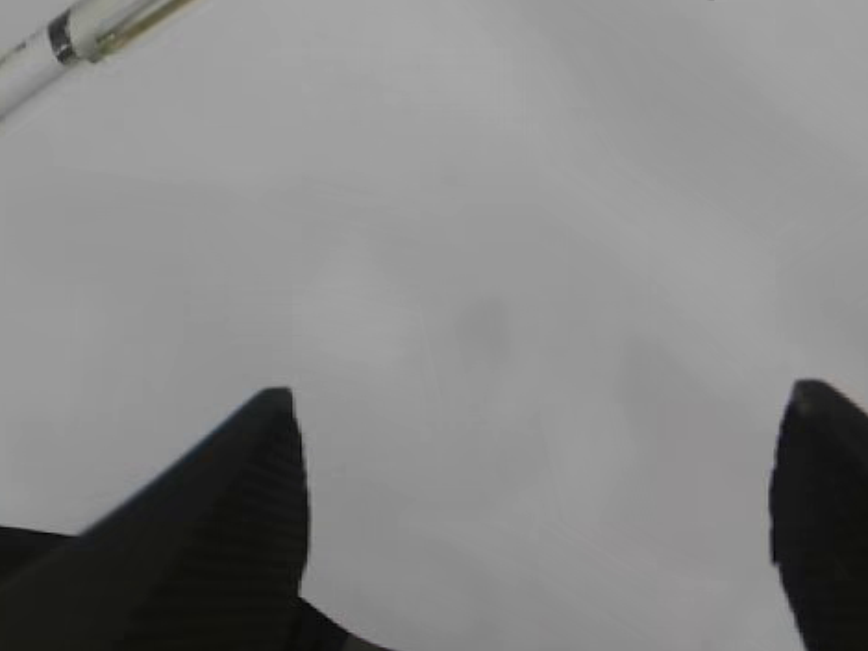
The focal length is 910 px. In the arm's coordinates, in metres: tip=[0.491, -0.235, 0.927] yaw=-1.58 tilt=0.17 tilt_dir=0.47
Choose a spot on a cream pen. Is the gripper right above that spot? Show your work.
Cream pen: at (86, 13)
Where the gripper would land: (561, 175)
Offset right in the picture ~ -0.125 m
Offset up in the picture ~ 0.043 m
Picture right, in the arm's axes = (cos(yaw), sin(yaw)) = (cos(-1.58), sin(-1.58)) = (-0.009, -1.000)
Picture up, in the arm's axes = (-sin(yaw), cos(yaw)) = (1.000, -0.009)
Move = offset right * picture right + offset up * picture up = -0.125 * (-0.009, -1.000) + 0.043 * (1.000, -0.009) = (0.044, 0.125) m
Target = tip + move = (0.491, -0.235) + (0.044, 0.125) = (0.535, -0.110) m
Length of the move = sqrt(0.044**2 + 0.125**2) = 0.133 m
Lined up (within 0.02 m)? 0.133 >= 0.02, so no
